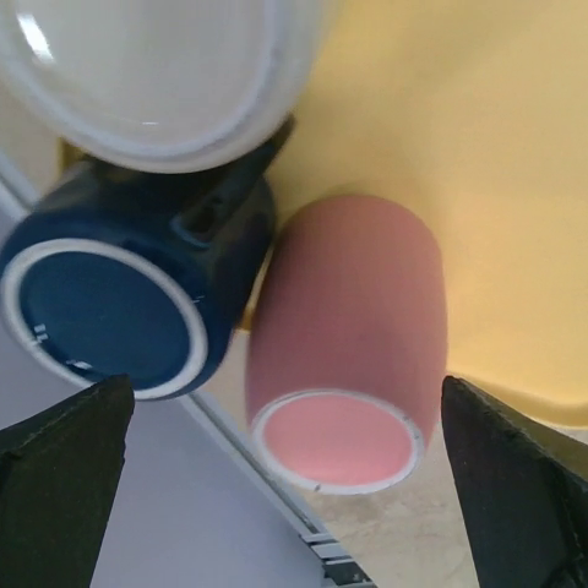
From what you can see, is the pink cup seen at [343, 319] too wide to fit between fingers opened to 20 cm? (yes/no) no
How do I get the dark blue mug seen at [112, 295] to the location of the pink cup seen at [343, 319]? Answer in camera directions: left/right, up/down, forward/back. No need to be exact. right 7 cm, down 1 cm and forward 0 cm
